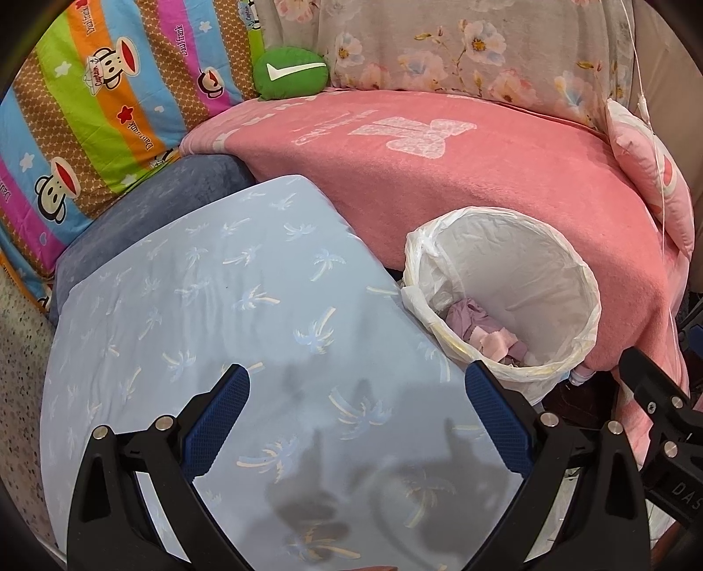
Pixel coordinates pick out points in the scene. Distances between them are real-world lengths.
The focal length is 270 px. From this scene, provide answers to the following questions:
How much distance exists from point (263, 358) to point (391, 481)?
0.160 meters

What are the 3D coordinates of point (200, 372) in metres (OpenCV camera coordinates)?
(-0.162, 0.088, 0.234)

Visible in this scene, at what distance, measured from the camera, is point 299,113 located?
27.75 inches

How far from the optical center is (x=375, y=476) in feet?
0.547

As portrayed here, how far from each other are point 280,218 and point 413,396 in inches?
12.49

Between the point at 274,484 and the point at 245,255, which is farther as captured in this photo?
the point at 245,255

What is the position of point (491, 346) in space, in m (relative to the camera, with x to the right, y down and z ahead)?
(0.187, 0.083, 0.339)

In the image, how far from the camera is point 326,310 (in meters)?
0.274

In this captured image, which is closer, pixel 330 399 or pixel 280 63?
pixel 330 399

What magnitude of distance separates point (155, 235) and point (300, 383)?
458 millimetres

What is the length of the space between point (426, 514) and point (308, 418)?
124 millimetres

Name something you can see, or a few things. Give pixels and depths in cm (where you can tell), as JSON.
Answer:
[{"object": "dark blue cushion", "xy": [145, 207], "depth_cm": 57.8}, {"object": "light blue palm-print cover", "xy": [220, 308], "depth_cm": 28.8}, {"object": "green cushion", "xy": [290, 74], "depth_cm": 90.5}, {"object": "pink pillow", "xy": [650, 176]}, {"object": "white-lined bin", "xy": [505, 290], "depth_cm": 40.9}, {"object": "pink blanket", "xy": [462, 176], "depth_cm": 36.5}]

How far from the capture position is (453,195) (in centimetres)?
37.9

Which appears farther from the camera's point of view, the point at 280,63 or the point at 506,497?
the point at 280,63

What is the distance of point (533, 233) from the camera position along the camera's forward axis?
322mm

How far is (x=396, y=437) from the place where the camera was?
0.609ft

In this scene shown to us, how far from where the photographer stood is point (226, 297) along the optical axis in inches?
11.78

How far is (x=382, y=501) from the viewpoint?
5.99 inches
